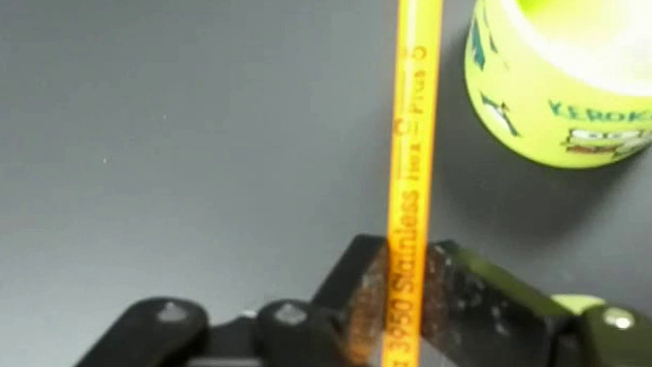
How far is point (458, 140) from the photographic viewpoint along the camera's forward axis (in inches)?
12.43

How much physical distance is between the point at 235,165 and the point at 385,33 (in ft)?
0.27

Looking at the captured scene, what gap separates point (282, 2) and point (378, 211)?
10.0 cm

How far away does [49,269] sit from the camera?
0.32 meters

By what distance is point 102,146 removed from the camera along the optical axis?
328mm

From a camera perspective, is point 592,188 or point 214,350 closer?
point 214,350

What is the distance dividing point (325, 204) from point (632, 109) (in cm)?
12.6

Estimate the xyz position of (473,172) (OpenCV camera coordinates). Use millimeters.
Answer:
(58, -4, 313)

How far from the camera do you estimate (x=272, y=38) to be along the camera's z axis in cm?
33.1

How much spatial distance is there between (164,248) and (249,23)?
0.10 m

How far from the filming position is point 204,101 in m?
0.33

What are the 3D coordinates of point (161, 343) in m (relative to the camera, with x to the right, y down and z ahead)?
(-0.024, 0.023, 0.112)

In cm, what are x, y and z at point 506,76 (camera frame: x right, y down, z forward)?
(5.8, -3.5, 25.7)

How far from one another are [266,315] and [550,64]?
0.446 feet

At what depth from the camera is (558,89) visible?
23.5cm

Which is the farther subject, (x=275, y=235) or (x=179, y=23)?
(x=179, y=23)

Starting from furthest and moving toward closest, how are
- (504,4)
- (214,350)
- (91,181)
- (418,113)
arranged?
1. (91,181)
2. (504,4)
3. (418,113)
4. (214,350)

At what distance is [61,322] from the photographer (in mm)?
314

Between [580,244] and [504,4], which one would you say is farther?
[580,244]

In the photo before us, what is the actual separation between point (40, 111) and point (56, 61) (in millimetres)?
23

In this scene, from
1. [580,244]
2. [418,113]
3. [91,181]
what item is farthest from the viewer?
[91,181]

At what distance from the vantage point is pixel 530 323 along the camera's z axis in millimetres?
128

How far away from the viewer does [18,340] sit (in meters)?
0.31
